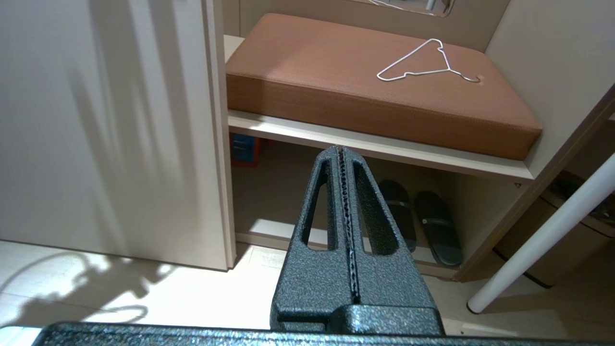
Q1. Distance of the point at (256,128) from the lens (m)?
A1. about 0.656 m

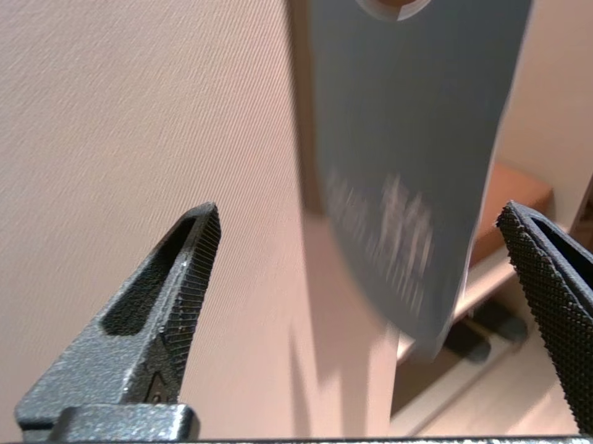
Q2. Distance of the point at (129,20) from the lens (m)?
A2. about 0.146 m

